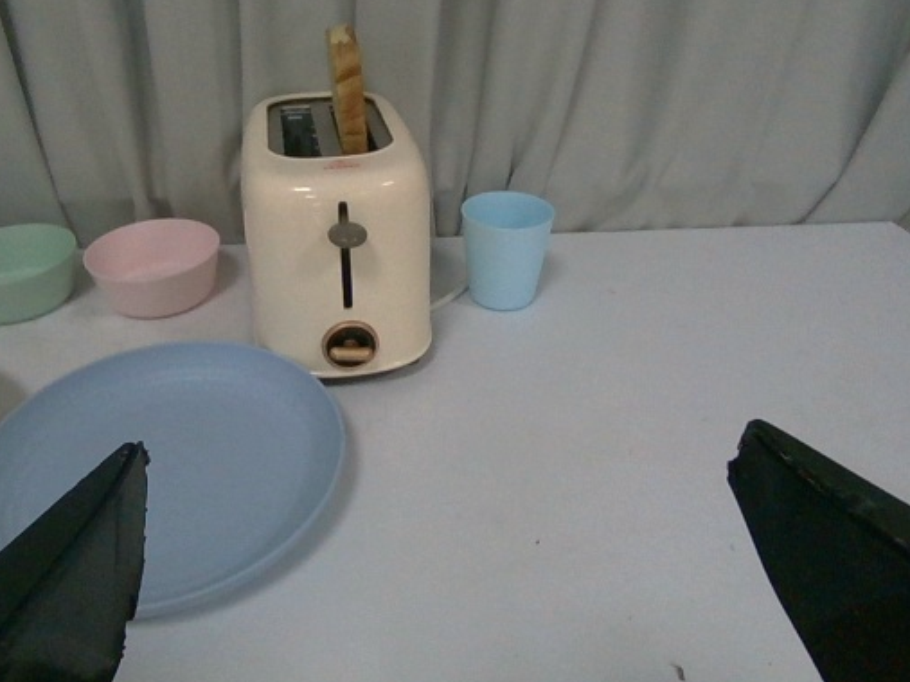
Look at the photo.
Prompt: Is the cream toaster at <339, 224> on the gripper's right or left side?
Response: Going by the photo, left.

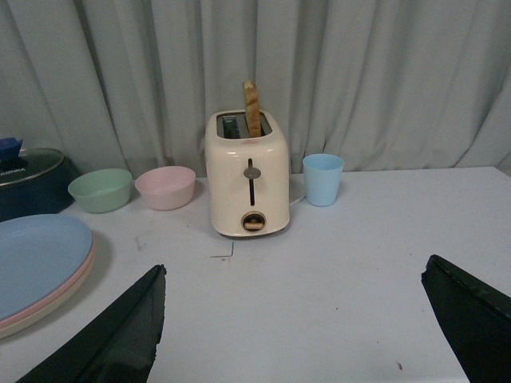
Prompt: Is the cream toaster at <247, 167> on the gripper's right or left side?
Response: Going by the photo, left.

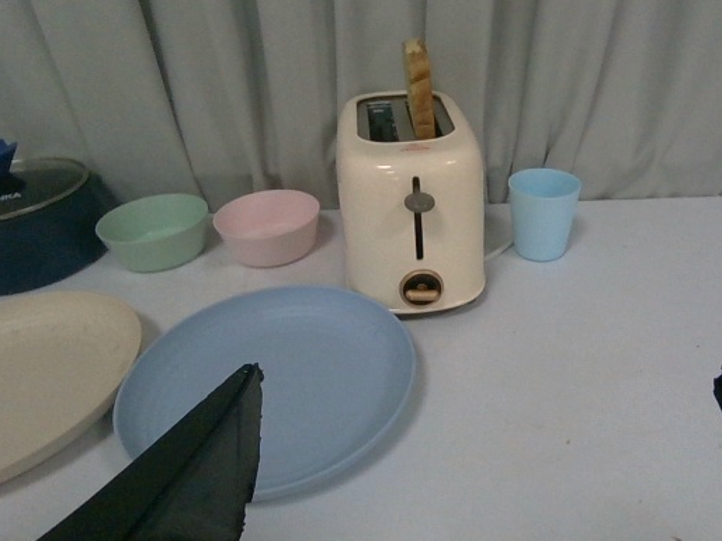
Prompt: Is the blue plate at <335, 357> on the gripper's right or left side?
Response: Going by the photo, left.

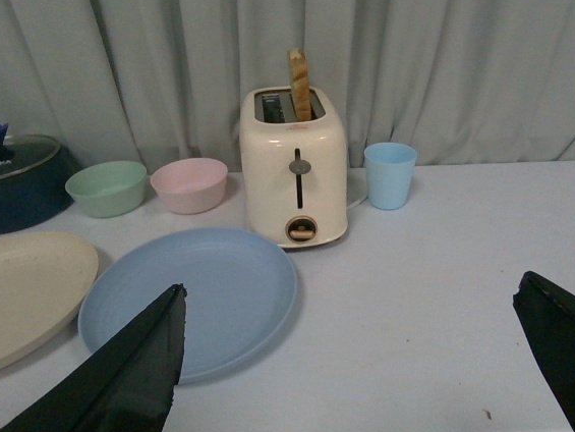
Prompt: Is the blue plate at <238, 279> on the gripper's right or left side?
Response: Going by the photo, left.

